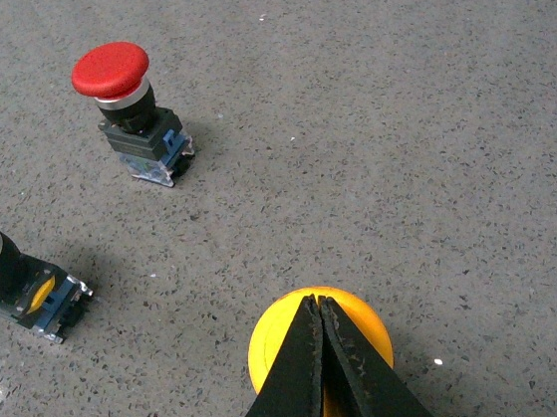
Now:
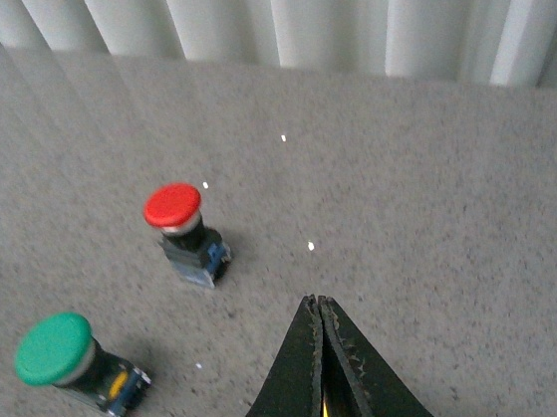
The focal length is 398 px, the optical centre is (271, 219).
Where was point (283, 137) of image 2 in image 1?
[260, 18]
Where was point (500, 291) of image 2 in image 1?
[520, 186]
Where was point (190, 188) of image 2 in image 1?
[135, 48]
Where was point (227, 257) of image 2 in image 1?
[190, 151]
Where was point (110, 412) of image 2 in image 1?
[37, 328]
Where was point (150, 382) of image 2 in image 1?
[92, 294]
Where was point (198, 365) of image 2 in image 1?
[152, 275]
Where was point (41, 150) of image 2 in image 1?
out of view
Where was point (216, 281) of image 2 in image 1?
[176, 178]
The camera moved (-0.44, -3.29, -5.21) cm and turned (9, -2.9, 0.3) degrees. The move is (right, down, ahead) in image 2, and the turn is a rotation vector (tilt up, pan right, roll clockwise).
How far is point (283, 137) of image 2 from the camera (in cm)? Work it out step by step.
In image 1: (260, 18)
Lens distortion: small
With the camera's turn undone = (260, 18) rotated by (-9, 2.9, -0.3) degrees = (279, 91)
Disparity in y = 91 − 137 = -46 px
Pixels from centre = 91 − 219 = -128 px
Depth = (focal length × move down − pixels from centre × move ahead) / disparity = (398 × (-3.29) − (-128) × (-5.21)) / (-46) = (-1309.42 − 666.88) / (-46) = -1976.3 / (-46) = 43.0 cm
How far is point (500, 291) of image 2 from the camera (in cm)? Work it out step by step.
In image 1: (520, 186)
Lens distortion: small
With the camera's turn undone = (520, 186) rotated by (-9, 2.9, -0.3) degrees = (549, 247)
Disparity in x = 549 − 500 = 49 px
Pixels from centre = 549 − 271 = 278 px
Depth = (focal length × move right − pixels from centre × move ahead) / disparity = (398 × (-0.44) − 278 × (-5.21)) / 49 = (-175.12 − (-1448.38)) / 49 = 1273.26 / 49 = 26.0 cm
